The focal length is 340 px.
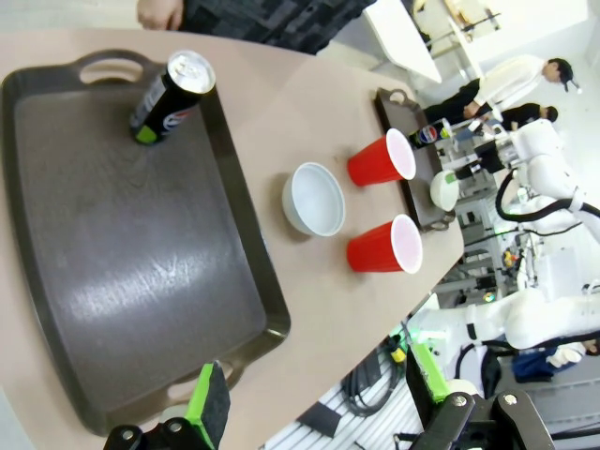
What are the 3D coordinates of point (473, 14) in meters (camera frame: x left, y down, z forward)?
(-2.873, -3.449, 4.054)

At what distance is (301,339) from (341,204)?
0.749ft

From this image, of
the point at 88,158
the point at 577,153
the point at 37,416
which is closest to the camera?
the point at 37,416

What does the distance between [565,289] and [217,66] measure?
3464mm

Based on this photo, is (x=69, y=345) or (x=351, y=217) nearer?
(x=69, y=345)

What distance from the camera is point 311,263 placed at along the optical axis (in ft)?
1.79

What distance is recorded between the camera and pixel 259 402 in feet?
1.39

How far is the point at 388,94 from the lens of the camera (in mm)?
867

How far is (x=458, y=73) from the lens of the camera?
4.43m

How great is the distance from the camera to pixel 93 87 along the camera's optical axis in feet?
1.11

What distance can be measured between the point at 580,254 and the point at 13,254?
12.774ft

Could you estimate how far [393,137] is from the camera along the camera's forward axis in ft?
1.89

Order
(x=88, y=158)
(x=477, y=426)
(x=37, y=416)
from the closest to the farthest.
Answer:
1. (x=477, y=426)
2. (x=37, y=416)
3. (x=88, y=158)

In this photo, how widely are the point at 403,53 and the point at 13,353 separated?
1600mm

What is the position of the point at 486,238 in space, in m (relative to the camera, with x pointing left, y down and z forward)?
(-1.852, 0.059, 2.898)

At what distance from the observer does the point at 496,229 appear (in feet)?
9.27

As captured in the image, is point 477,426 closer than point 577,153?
Yes

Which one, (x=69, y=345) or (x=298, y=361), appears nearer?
(x=69, y=345)

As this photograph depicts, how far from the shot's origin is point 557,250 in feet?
8.94

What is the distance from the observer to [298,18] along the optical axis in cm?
59.0

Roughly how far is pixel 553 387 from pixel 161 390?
12.093 ft

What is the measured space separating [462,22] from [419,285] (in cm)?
545.0

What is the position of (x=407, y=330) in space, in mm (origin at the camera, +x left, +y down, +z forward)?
(-355, 303, 983)
